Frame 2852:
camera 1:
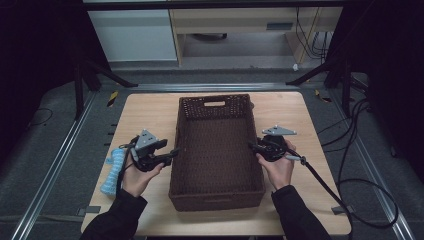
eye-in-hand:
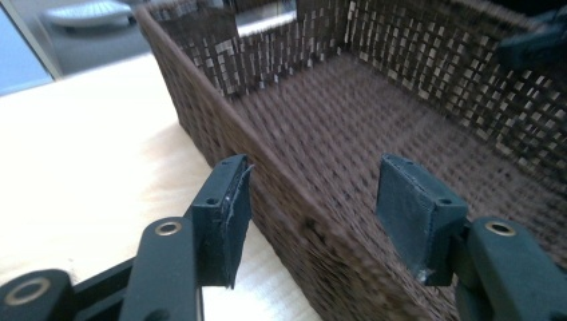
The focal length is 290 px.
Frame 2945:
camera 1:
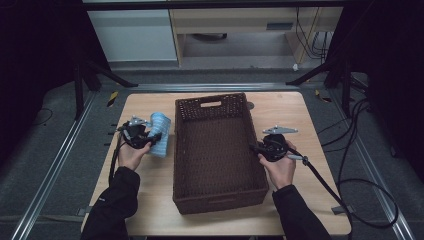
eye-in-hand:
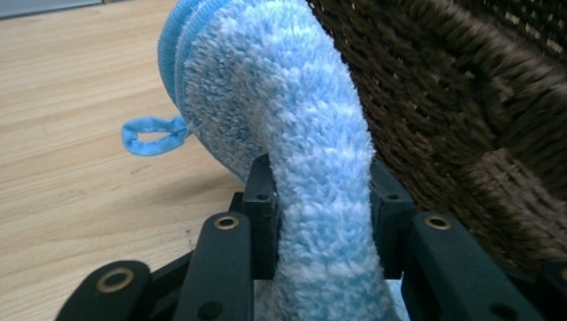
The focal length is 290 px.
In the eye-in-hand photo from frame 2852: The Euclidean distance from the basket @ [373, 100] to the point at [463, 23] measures 112 mm.
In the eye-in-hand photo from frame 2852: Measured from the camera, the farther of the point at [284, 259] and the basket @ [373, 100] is the basket @ [373, 100].
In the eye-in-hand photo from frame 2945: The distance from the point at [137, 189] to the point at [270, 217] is 147 mm.
